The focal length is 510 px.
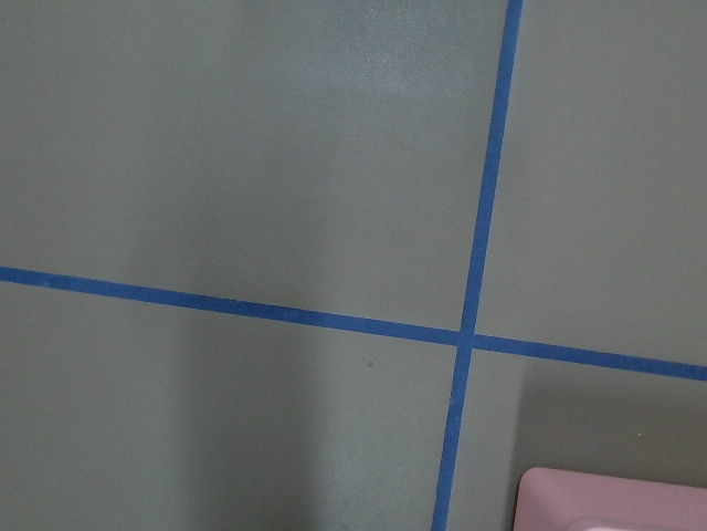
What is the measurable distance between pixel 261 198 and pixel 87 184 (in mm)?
119

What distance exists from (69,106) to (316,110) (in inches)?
6.67

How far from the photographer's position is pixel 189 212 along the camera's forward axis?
0.348m

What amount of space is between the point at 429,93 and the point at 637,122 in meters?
0.144

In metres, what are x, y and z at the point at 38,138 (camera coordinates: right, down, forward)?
(-0.217, -0.086, 0.349)

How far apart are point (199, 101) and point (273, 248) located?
11.2 centimetres

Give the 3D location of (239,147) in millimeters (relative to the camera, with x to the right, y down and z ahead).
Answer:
(-79, -79, 348)

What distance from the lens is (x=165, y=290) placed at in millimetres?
349

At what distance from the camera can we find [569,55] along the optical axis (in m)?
0.348

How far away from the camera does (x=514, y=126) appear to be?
348mm

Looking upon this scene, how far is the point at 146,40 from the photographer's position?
349mm

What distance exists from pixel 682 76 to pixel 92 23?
405 mm

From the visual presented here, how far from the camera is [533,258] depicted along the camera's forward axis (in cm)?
34.8

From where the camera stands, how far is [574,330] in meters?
0.348

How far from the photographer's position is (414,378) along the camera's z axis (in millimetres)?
348

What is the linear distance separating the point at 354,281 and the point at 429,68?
0.505ft

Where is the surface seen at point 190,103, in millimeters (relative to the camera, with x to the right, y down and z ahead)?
(-112, -109, 348)

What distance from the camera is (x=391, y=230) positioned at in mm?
348
